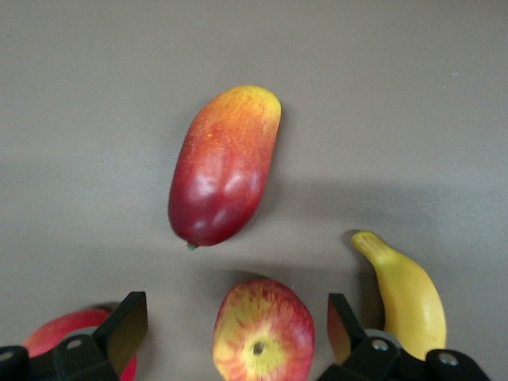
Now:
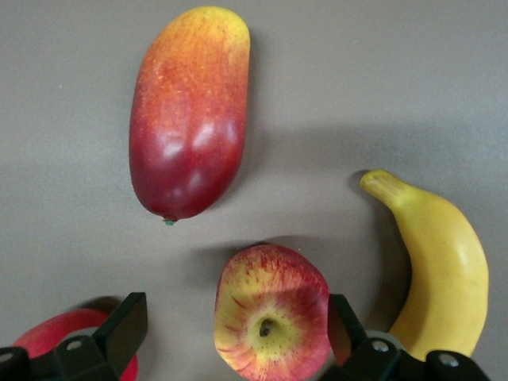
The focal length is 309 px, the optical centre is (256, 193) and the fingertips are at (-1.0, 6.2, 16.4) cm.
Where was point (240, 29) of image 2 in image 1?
[275, 107]
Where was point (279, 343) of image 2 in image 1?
[267, 363]
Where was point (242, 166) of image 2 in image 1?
[257, 210]
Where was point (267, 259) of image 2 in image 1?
[268, 291]
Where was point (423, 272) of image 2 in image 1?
[393, 323]
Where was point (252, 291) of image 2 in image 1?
[253, 315]
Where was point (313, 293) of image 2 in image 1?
[302, 325]
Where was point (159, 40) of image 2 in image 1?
[212, 105]
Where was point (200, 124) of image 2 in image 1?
[234, 175]
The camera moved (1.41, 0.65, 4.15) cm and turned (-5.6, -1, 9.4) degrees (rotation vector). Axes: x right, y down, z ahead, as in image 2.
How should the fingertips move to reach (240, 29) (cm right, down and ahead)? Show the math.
Match in image 1: (275, 107)
Lens distortion: small
With the camera's turn undone = (275, 107) rotated by (5.6, 1, -9.4) degrees = (264, 71)
Disparity in y = 71 - 29 = 42 px
Pixels from centre = 71 - 193 = -122 px
Depth = (focal length × move down - pixels from centre × move ahead) / disparity = (309 × 0.65 - (-122) × 4.15) / 42 = (200.85 - (-506.3)) / 42 = 707.15 / 42 = 16.8 cm
Right of the camera = (x - centre x) × depth / focal length = (240 - 256) × 16.8 / 309 = -0.9 cm
Down from the camera = (y - centre y) × depth / focal length = (29 - 193) × 16.8 / 309 = -8.9 cm
From the fingertips = (right, down, depth) - fingertips = (-0.9, -8.9, 16.8) - (-1.0, 6.2, 16.4) = (0.1, -15.1, 0.4) cm
Between the fingers? no
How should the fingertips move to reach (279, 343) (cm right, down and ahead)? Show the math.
Match in image 1: (267, 363)
Lens distortion: small
With the camera's turn undone = (267, 363) rotated by (5.6, 1, -9.4) degrees = (296, 322)
Disparity in y = 322 - 343 = -21 px
Pixels from centre = 322 - 193 = 129 px
Depth = (focal length × move down - pixels from centre × move ahead) / disparity = (309 × 0.65 - 129 × 4.15) / (-21) = (200.85 - 535.35) / (-21) = -334.5 / (-21) = 15.9 cm
Right of the camera = (x - centre x) × depth / focal length = (279 - 256) × 15.9 / 309 = 1.2 cm
Down from the camera = (y - centre y) × depth / focal length = (343 - 193) × 15.9 / 309 = 7.7 cm
From the fingertips = (right, down, depth) - fingertips = (1.2, 7.7, 15.9) - (-1.0, 6.2, 16.4) = (2.2, 1.5, -0.5) cm
Between the fingers? maybe
